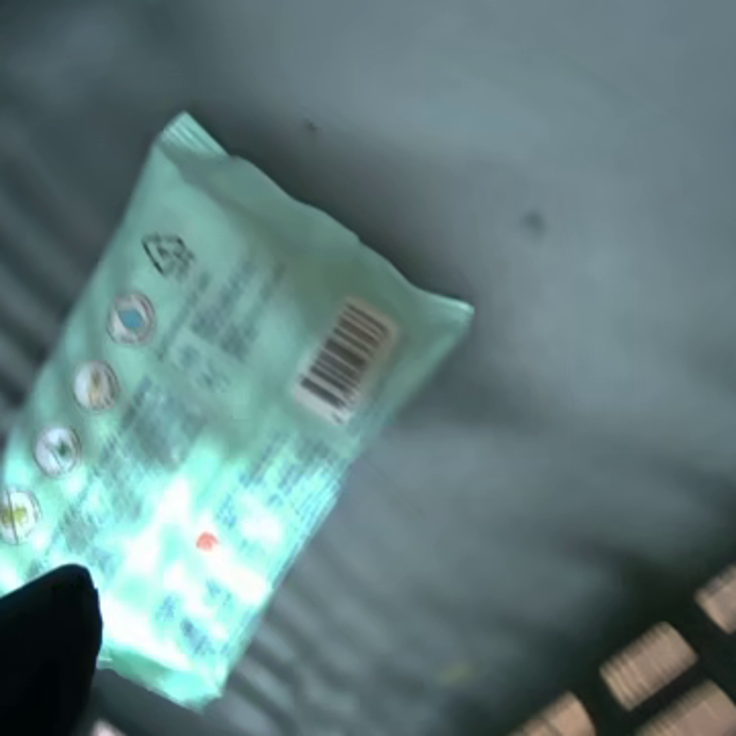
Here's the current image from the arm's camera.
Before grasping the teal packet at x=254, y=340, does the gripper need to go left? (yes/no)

Yes.

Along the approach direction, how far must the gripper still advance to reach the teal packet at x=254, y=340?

Around 7.7 cm.

